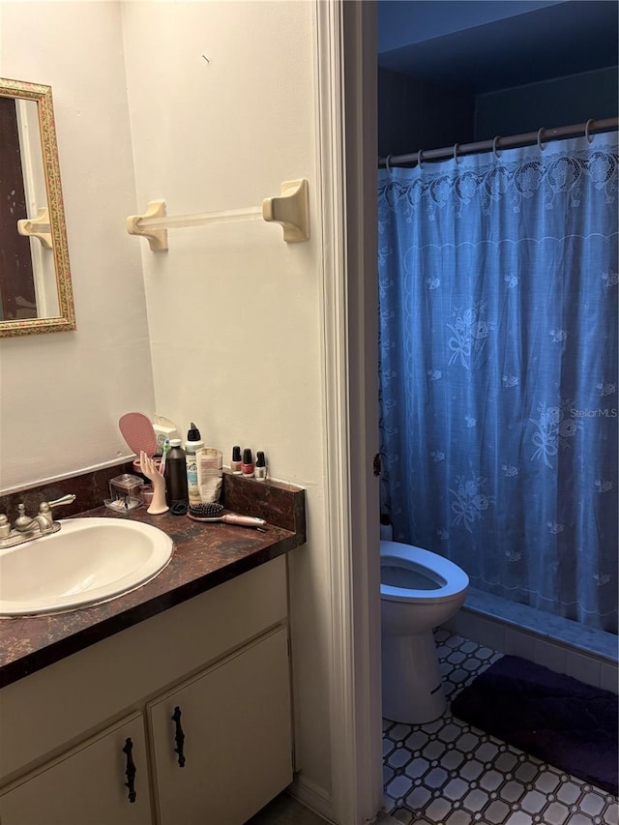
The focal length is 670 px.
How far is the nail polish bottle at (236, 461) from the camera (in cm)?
166.7
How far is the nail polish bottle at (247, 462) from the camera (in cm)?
164.6
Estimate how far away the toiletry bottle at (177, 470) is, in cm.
171.8
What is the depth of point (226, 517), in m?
1.631
